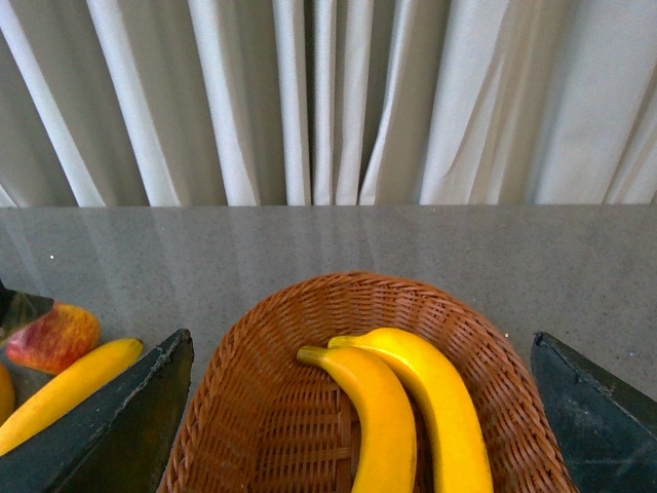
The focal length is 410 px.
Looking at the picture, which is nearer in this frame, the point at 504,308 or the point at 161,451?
the point at 161,451

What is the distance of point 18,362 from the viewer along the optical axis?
1.184 ft

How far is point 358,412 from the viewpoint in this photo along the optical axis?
0.30 metres

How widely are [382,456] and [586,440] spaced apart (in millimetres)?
189

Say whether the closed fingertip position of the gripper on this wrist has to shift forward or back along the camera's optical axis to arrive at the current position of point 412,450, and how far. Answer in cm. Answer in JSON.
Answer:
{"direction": "forward", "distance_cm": 15.9}

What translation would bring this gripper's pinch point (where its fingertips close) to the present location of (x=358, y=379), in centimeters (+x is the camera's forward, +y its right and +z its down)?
(21.0, 1.5, 7.5)

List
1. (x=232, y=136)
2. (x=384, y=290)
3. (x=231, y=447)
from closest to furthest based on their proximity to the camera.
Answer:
(x=231, y=447), (x=384, y=290), (x=232, y=136)

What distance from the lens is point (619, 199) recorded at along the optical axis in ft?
2.11

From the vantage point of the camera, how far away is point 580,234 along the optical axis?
22.85 inches

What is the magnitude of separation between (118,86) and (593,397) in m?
0.64

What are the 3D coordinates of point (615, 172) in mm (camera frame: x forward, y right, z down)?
(619, 439, -121)

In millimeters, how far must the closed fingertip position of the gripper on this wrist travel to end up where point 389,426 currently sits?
194

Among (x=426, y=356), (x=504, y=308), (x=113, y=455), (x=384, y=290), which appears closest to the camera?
(x=113, y=455)

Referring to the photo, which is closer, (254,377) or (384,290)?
(254,377)

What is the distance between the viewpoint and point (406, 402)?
293mm

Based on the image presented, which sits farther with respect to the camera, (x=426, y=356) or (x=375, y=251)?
(x=375, y=251)

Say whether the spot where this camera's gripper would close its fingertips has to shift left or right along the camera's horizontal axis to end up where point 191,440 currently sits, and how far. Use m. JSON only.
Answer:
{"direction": "left", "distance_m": 0.096}

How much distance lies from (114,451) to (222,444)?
24.0 centimetres

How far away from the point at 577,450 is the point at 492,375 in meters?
0.26

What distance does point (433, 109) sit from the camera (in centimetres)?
58.3

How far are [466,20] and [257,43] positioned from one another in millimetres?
268

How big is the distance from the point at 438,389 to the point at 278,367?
5.51 inches

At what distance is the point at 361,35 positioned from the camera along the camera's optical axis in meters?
0.50

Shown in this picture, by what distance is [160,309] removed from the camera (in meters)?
0.46

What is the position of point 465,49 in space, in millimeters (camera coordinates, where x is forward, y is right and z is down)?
(503, 170, -250)

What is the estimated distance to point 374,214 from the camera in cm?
64.0

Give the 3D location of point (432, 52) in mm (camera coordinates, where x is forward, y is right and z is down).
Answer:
(539, 138, -263)
